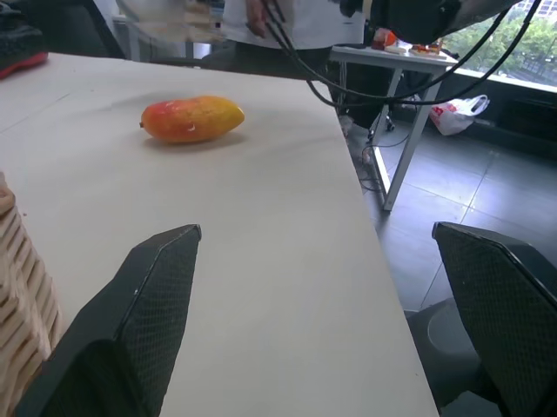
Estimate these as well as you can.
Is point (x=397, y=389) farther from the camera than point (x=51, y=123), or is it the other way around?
point (x=51, y=123)
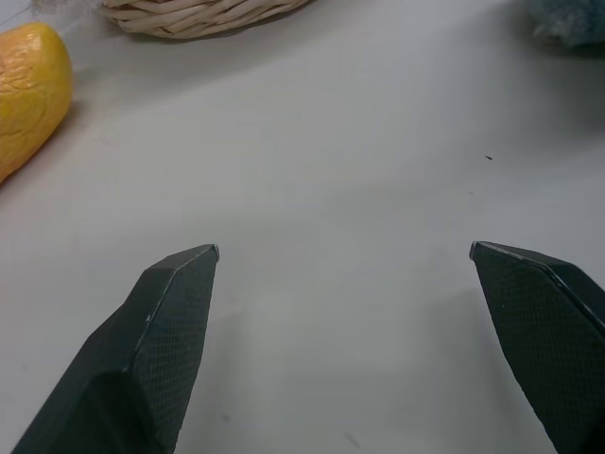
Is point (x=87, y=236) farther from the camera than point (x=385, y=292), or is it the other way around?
point (x=87, y=236)
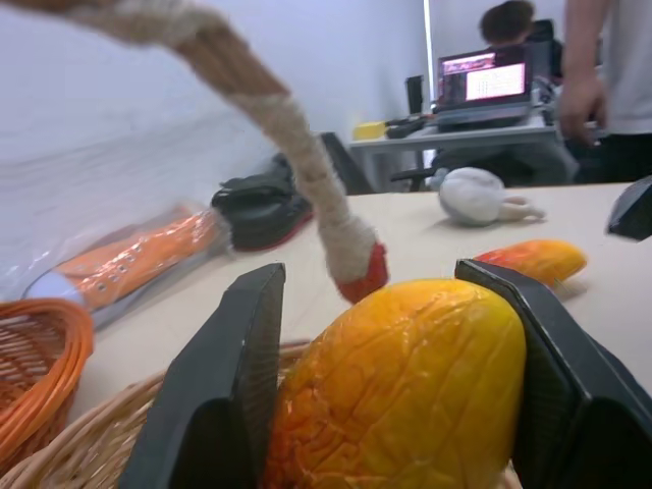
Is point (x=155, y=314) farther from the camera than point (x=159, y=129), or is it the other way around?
point (x=159, y=129)
